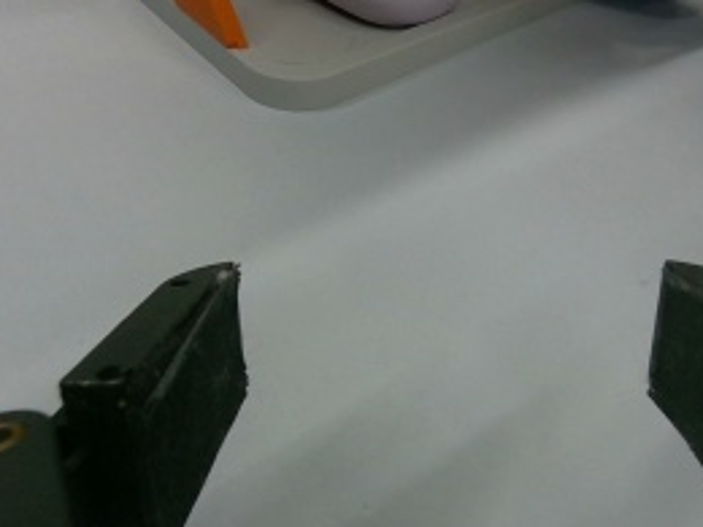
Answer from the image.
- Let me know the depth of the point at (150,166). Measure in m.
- In this image, the depth of the point at (150,166) is roughly 0.184 m.
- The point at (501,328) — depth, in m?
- Measured from the camera, the point at (501,328) is 0.150 m away.
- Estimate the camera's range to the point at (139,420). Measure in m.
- The point at (139,420) has a depth from the camera of 0.065 m.
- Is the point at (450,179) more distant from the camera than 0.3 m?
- no
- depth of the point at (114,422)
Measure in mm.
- The point at (114,422) sits 65 mm from the camera.
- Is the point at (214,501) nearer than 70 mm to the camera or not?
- no
